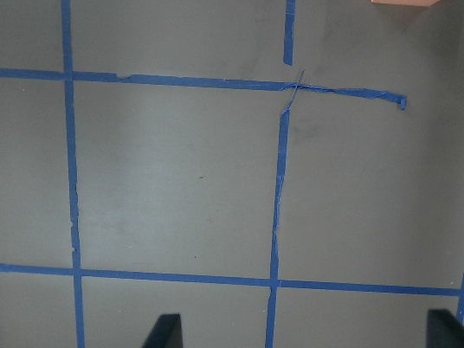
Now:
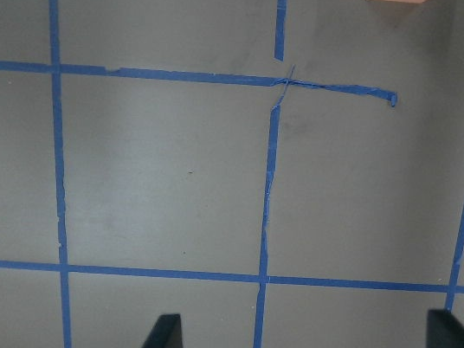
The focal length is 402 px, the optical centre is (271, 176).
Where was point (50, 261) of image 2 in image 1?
[64, 266]
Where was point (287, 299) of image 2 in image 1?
[298, 303]
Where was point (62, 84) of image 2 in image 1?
[75, 91]
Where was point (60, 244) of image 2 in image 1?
[73, 249]
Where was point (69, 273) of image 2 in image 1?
[83, 278]
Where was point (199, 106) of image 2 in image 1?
[209, 112]
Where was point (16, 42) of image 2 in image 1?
[30, 51]
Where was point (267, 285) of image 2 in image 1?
[278, 289]
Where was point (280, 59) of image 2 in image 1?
[289, 64]
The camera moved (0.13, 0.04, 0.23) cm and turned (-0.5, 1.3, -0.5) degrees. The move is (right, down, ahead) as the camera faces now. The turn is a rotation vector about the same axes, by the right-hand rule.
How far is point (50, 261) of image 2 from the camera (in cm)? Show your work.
Match in image 1: (64, 266)
Lens distortion: small
Without the rotation = (64, 266) rotated by (0.5, -1.3, 0.5) degrees = (52, 262)
Disparity in x = 52 - 50 = 2 px, too small to triangulate
Depth ≈ 49.8 cm
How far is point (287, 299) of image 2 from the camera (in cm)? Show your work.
Match in image 1: (298, 303)
Lens distortion: small
Without the rotation = (298, 303) rotated by (0.5, -1.3, 0.5) degrees = (288, 299)
Disparity in x = 288 - 287 = 1 px, too small to triangulate
Depth ≈ 51.3 cm
